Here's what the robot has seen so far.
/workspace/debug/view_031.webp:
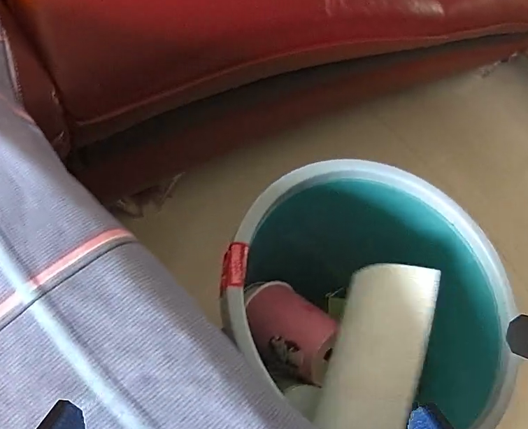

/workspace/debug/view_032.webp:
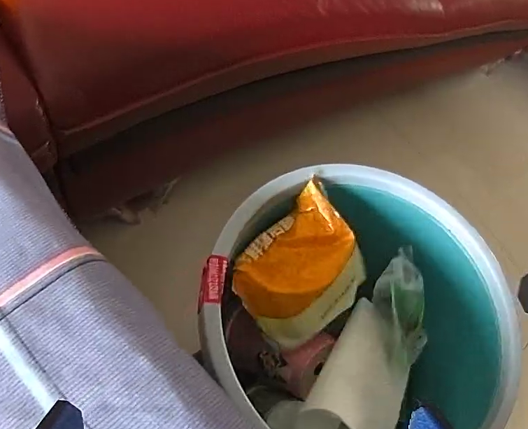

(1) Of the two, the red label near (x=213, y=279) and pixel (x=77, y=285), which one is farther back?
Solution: the red label near (x=213, y=279)
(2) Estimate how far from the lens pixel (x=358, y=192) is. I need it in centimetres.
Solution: 32.6 cm
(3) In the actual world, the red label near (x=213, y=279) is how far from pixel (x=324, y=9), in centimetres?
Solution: 45.8 cm
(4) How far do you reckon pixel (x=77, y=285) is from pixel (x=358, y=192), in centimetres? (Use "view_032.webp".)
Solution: 22.3 cm
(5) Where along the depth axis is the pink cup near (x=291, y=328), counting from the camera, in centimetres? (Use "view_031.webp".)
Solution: 33.5 cm
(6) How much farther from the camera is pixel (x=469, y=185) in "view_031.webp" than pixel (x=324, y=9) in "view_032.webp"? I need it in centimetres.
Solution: 49.8 cm
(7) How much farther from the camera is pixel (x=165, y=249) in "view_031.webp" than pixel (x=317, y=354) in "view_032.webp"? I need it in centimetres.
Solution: 42.9 cm
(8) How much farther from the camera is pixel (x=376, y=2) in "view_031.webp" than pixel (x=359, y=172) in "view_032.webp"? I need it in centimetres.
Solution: 29.9 cm
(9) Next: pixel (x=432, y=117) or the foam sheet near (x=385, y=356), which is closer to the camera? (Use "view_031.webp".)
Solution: the foam sheet near (x=385, y=356)
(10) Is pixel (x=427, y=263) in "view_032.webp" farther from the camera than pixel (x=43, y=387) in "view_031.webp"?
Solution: yep
